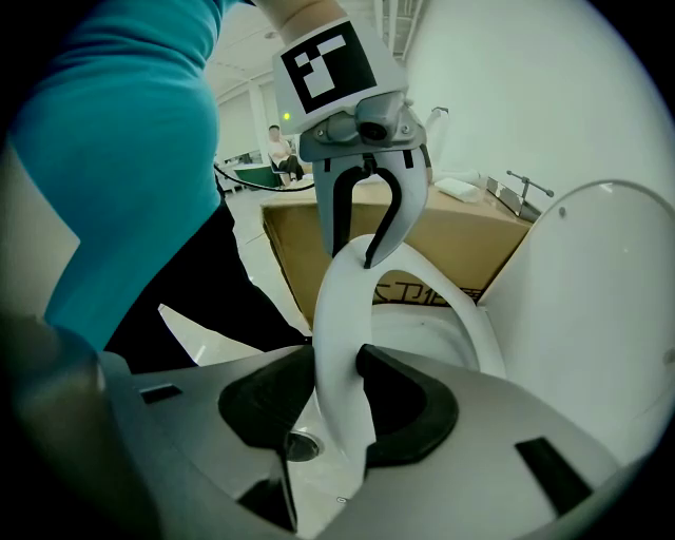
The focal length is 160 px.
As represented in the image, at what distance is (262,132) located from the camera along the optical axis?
3042 mm

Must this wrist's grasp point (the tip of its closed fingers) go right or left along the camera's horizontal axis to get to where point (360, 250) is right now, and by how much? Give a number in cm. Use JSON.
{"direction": "right", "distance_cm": 2.6}

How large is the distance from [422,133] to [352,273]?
123mm

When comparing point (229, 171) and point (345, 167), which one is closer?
point (345, 167)

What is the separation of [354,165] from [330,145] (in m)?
0.026

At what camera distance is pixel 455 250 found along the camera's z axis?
0.928 ft

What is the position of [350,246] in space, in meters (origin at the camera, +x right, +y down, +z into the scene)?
(0.010, -0.023, 0.154)

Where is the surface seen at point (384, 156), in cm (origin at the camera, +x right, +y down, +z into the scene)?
(3.3, -8.7, 10.5)

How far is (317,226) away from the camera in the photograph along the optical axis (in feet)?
1.043

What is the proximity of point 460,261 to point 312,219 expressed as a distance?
327 mm

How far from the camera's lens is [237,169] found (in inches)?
127.41

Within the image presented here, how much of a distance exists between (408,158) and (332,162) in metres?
0.062

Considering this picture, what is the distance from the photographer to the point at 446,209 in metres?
0.243

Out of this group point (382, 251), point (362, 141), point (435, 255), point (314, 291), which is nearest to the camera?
point (362, 141)

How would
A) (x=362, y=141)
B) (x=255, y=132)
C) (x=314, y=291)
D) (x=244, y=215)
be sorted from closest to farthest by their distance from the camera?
(x=362, y=141), (x=314, y=291), (x=244, y=215), (x=255, y=132)

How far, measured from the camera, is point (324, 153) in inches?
4.61

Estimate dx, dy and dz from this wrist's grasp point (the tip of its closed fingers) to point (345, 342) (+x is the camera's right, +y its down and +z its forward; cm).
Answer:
(1.0, -0.1, 0.1)

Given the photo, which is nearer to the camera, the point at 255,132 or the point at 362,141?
the point at 362,141

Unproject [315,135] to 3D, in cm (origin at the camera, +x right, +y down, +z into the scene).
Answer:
(-2.0, -10.9, 10.5)

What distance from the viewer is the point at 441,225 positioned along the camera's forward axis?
258 mm

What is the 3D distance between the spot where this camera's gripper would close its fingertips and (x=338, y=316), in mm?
20

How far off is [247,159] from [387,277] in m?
5.248

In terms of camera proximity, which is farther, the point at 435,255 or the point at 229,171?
the point at 229,171

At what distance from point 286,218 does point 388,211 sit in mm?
252

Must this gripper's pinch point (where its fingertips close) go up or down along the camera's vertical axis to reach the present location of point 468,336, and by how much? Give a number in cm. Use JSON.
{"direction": "down", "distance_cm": 11.7}

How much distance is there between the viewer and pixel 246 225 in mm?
1967

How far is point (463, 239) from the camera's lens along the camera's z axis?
0.867 ft
